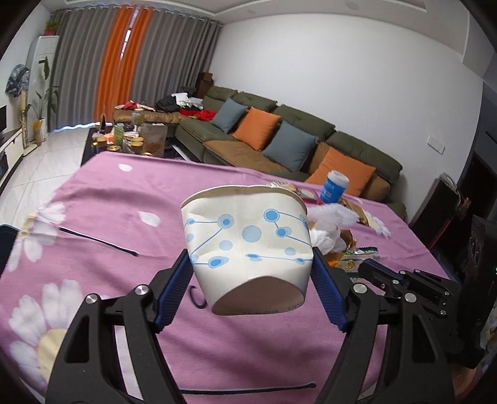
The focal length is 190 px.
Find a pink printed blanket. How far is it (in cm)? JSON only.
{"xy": [125, 201], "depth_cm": 23.2}
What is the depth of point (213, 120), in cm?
219.3
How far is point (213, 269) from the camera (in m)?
0.086
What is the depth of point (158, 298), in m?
0.068
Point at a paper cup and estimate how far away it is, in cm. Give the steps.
Pixel: (247, 236)
Edge pixels: (190, 258), (310, 240)
Size in pixels = sqrt((310 - 190)^2 + (258 - 240)^2) = 121 px
Actual size ≈ 6.6 cm
Distance = focal length * actual size / size in pixels = 190 * 6.6 / 121 = 10.4 cm
